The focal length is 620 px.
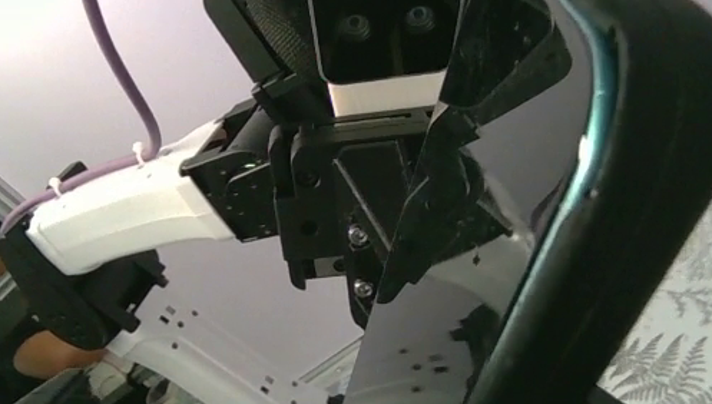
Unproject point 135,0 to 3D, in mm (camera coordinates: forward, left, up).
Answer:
(684, 255, 232)

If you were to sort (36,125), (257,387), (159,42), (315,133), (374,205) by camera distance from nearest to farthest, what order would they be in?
(374,205) < (315,133) < (257,387) < (159,42) < (36,125)

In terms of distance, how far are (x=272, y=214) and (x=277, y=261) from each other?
0.535 metres

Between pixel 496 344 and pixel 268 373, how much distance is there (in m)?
0.495

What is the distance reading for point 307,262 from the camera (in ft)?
0.754

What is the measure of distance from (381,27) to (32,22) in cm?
66.7

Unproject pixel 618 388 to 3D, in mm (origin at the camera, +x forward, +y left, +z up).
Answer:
(562, -229, -164)

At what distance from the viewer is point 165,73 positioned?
72.3cm

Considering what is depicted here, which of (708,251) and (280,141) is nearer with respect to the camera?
(280,141)

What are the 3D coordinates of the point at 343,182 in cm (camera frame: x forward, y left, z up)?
(19.5, 0.5, 0.6)

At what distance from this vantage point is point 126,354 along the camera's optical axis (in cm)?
49.0

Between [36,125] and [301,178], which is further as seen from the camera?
[36,125]

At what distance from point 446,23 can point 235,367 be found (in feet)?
1.353

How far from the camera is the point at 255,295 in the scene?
2.868 feet

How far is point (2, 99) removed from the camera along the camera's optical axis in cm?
73.5

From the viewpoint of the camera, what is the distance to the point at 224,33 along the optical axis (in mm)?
278

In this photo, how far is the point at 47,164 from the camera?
77.2 centimetres

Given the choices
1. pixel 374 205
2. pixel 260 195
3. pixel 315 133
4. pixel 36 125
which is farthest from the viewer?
pixel 36 125

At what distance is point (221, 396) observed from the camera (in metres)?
0.511

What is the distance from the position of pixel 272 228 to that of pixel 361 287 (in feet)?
0.460

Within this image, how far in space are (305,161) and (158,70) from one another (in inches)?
23.12

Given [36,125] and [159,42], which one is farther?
[36,125]

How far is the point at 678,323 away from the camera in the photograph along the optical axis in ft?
1.868
